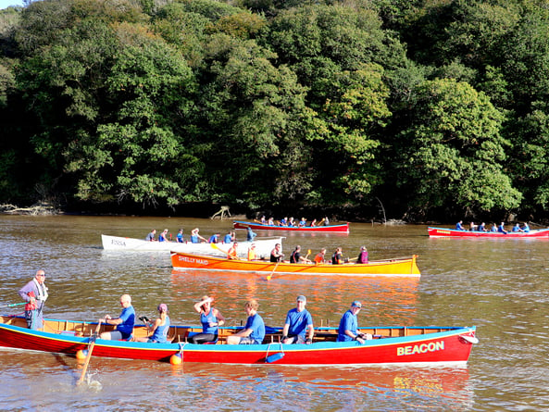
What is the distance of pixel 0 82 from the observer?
70448mm

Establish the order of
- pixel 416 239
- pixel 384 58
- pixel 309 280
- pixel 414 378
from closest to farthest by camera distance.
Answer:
pixel 414 378
pixel 309 280
pixel 416 239
pixel 384 58

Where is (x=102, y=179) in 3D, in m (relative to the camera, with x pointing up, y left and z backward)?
(2.93, 18.76, -61.54)

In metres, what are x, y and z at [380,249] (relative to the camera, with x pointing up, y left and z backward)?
(-2.69, -6.58, -35.21)

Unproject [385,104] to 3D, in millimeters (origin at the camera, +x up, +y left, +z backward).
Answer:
(9899, -10792, -55372)

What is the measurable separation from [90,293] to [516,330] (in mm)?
14835

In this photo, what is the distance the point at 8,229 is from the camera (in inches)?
1763

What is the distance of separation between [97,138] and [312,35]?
24990 mm

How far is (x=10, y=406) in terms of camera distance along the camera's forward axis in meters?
11.3

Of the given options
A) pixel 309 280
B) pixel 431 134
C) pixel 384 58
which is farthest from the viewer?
pixel 384 58

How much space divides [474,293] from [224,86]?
41576mm

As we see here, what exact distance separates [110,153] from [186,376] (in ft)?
165

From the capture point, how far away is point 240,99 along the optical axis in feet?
191

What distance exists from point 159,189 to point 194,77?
12.8 m

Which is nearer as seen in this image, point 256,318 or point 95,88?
point 256,318

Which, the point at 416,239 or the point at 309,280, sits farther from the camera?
the point at 416,239

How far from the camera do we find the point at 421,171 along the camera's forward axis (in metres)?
51.0

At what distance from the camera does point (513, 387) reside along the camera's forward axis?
41.6 feet

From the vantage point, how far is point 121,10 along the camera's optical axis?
7736cm

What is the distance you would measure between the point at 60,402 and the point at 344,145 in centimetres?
4452

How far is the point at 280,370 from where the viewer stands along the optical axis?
13.8 metres

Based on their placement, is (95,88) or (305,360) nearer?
(305,360)

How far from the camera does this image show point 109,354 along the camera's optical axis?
14068 millimetres
